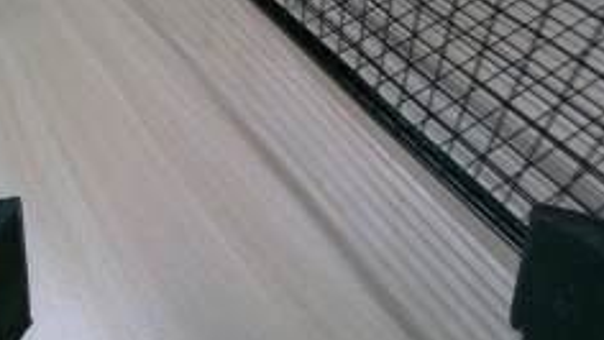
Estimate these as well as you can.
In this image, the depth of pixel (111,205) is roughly 0.23 meters.
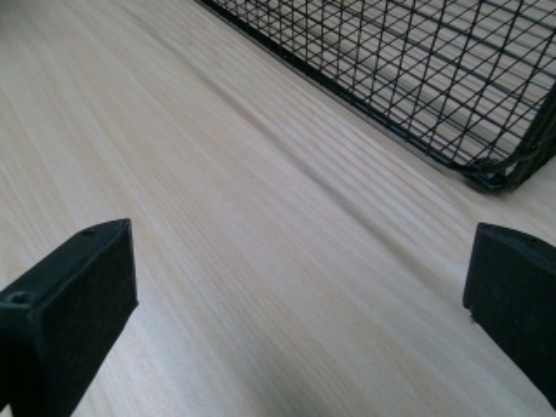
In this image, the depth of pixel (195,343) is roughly 0.16 meters.
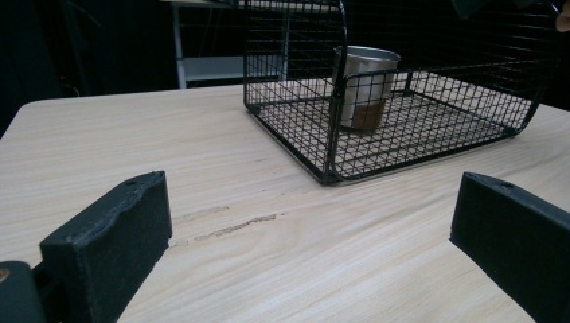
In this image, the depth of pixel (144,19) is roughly 1.71 meters.
